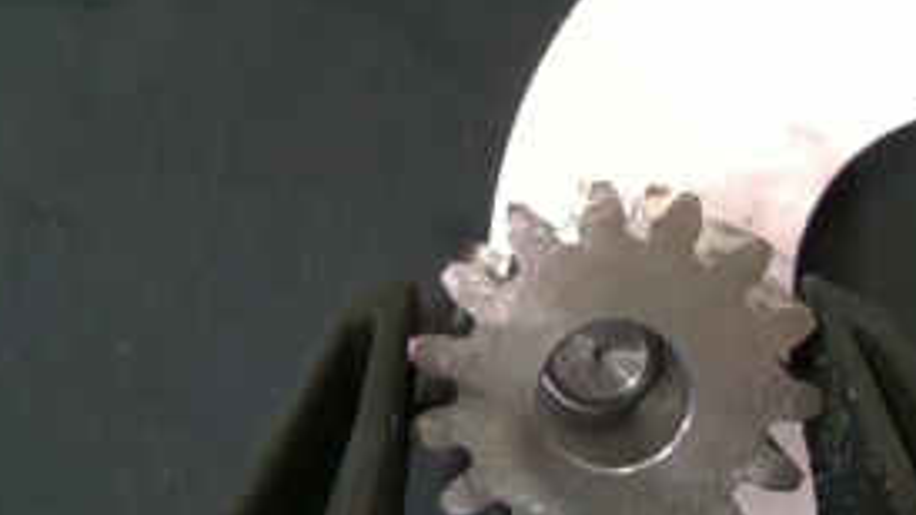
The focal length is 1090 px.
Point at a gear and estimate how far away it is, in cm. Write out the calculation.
Location: (650, 292)
Edges: (461, 392), (788, 377)
Apparent size = sqrt((788 - 461)^2 + (392 - 377)^2) = 327 px
Physical size: about 3.3 cm
Distance = focal length * physical size / apparent size = 1090 * 3.3 / 327 = 11.0 cm
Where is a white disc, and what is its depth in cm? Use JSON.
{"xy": [790, 25], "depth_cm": 15.9}
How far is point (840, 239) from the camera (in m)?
0.17
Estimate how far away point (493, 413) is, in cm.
10.8
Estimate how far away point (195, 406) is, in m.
0.17
